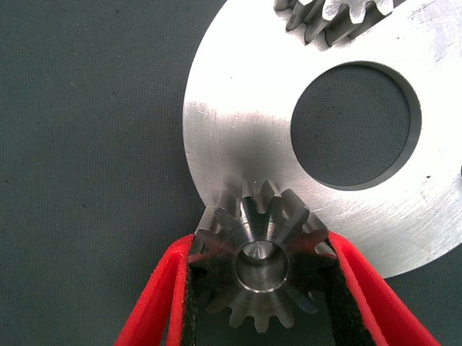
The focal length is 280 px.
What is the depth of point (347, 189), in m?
0.117
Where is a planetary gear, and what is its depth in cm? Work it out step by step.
Position in the image: (260, 251)
Edges: (231, 326), (290, 190)
Size in the image = sqrt((290 - 231)**2 + (326 - 190)**2) = 148 px
True size ~ 4.6 cm
Distance from the camera = focal length * true size / size in the image = 280 * 4.6 / 148 = 8.7 cm
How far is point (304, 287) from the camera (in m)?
0.079
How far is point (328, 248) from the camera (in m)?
0.081
